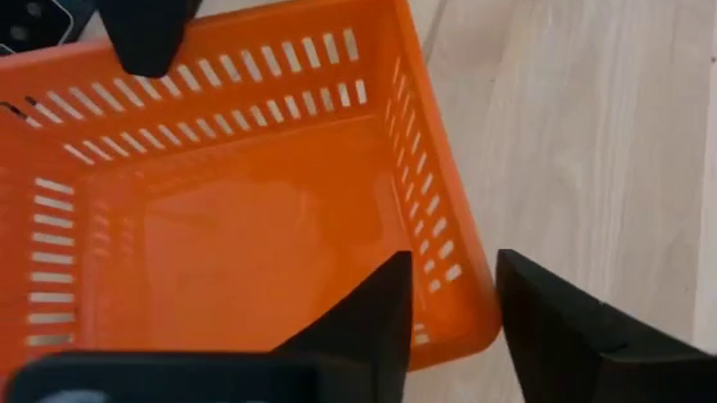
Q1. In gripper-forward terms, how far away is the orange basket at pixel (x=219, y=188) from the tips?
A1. The orange basket at pixel (x=219, y=188) is 0.071 metres ahead.

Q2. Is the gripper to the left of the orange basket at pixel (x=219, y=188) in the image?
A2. No

